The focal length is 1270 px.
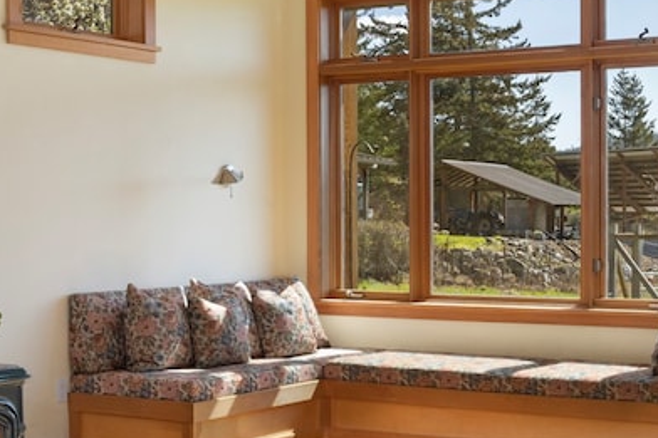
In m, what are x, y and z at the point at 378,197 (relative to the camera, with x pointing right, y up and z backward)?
(0.29, 0.13, -7.35)

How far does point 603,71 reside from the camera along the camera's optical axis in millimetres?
6574

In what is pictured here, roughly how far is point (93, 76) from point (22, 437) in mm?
2065

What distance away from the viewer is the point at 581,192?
6642 millimetres

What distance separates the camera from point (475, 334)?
6825mm

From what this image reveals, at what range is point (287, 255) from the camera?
753cm

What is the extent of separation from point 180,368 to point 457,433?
139 cm

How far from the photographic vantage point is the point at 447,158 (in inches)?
280

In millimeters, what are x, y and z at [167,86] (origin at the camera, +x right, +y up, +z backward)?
(-847, 694, -6668)

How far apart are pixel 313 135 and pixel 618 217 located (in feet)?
6.10

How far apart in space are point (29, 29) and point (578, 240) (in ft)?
9.78

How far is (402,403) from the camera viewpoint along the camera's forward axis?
6.34m

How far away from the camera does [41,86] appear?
596 centimetres

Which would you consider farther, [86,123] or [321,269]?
[321,269]

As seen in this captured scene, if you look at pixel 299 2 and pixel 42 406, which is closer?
pixel 42 406

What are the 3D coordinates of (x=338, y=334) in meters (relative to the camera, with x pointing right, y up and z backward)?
(0.05, -0.67, -7.34)

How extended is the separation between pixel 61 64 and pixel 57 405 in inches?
63.7

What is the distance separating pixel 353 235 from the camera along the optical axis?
7.45 meters

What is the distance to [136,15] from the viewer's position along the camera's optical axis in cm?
652

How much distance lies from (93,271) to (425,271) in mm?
1931

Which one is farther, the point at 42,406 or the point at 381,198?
the point at 381,198
